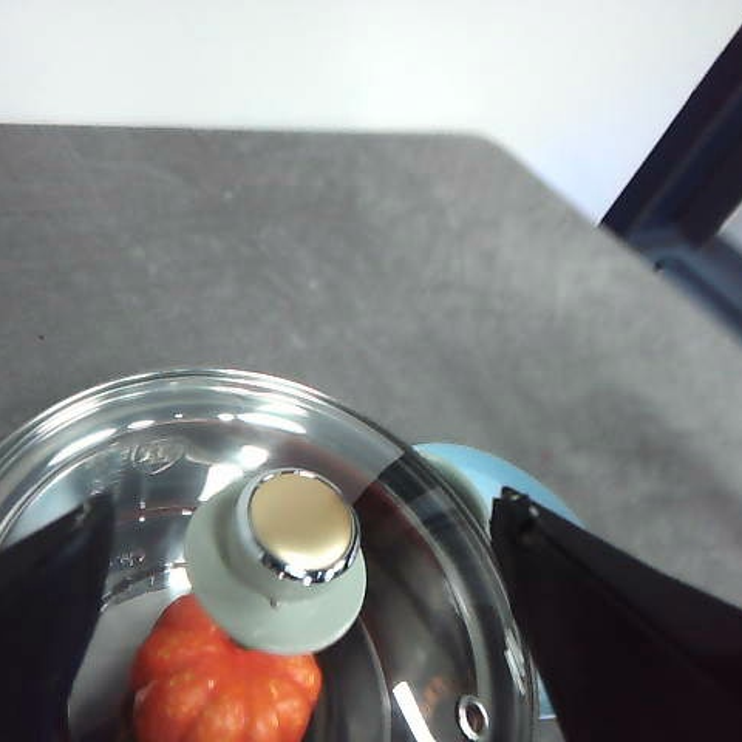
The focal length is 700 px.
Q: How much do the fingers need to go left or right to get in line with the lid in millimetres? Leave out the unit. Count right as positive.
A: -31
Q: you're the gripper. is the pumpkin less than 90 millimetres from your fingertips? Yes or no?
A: no
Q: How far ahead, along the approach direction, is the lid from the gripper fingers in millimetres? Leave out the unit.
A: 99
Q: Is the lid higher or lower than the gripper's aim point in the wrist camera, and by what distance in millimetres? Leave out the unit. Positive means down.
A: +68
